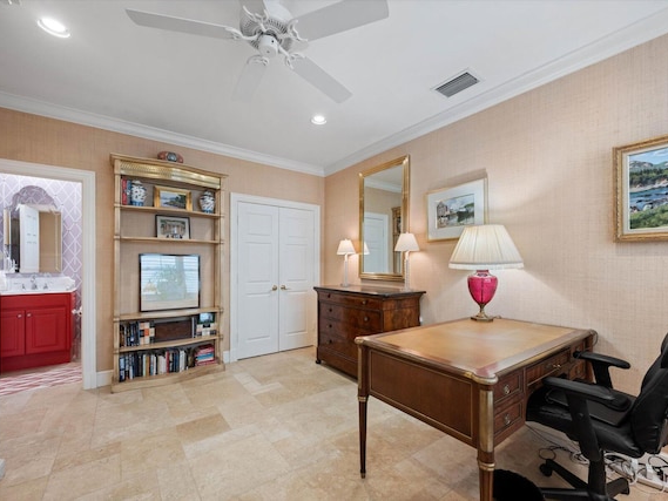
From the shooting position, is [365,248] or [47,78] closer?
[47,78]

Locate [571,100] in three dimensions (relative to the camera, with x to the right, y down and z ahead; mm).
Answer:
(1705, -1077, 2079)

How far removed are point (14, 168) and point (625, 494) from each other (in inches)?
202

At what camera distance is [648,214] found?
173cm

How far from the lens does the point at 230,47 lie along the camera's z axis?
6.85 ft

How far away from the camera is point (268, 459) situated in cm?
196

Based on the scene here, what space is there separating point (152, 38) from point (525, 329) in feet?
10.4

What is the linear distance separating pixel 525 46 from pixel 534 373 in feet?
6.87

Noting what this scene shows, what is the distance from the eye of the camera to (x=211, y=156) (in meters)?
3.89

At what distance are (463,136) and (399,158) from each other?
0.79m

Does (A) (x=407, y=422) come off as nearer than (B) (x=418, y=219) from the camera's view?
Yes

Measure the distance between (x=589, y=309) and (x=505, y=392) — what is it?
1.25 meters

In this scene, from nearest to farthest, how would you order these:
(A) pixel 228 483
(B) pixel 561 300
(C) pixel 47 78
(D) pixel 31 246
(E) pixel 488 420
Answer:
(E) pixel 488 420 → (A) pixel 228 483 → (B) pixel 561 300 → (C) pixel 47 78 → (D) pixel 31 246

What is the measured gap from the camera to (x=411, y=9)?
172 centimetres

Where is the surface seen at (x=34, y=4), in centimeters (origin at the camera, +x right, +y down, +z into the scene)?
(-172, -142, 179)

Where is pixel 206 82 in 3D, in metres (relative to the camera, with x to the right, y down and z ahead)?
(-1.05, -1.39, 2.53)

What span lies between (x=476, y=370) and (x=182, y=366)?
3.25 meters

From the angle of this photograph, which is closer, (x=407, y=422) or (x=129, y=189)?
(x=407, y=422)

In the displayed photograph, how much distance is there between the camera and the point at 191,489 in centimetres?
172

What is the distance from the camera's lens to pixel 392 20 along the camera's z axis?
180cm

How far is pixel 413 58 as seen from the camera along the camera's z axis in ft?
7.02

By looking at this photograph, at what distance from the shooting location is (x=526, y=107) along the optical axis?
2.32m

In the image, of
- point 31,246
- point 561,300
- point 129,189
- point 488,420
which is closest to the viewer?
point 488,420
